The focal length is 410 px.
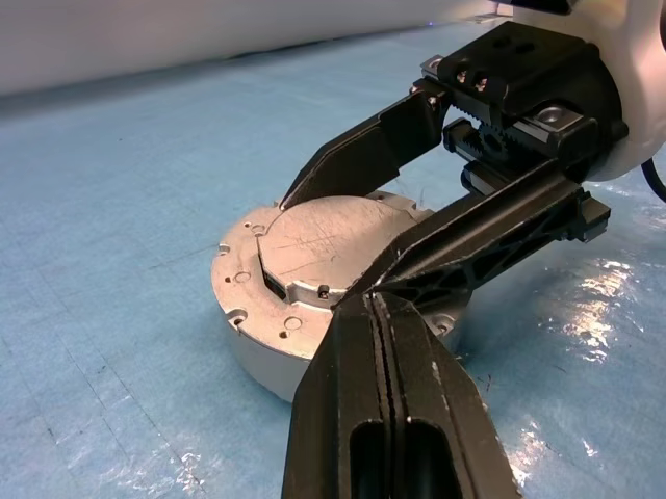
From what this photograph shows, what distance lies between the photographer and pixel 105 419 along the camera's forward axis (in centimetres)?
15.4

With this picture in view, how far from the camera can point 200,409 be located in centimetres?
15.6

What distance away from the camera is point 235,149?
0.347 metres

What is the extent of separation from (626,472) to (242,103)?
1.410ft

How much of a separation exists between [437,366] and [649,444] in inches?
4.98

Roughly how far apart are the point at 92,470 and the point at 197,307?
0.259 ft

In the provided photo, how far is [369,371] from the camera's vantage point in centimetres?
6.8

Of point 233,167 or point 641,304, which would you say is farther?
point 233,167

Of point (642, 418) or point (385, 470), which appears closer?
point (385, 470)

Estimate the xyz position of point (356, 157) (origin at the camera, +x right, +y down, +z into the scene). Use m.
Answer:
(0.008, -0.036, 0.151)

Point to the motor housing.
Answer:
[260, 360]

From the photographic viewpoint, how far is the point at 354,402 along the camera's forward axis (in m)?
0.063

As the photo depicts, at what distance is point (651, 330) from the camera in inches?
7.14

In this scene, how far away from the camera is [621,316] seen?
18.7 centimetres

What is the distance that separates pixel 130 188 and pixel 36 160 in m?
0.104

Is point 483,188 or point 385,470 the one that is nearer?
point 385,470

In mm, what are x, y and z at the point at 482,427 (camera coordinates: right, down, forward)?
(22, 26, 61)

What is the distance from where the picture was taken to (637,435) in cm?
14.5
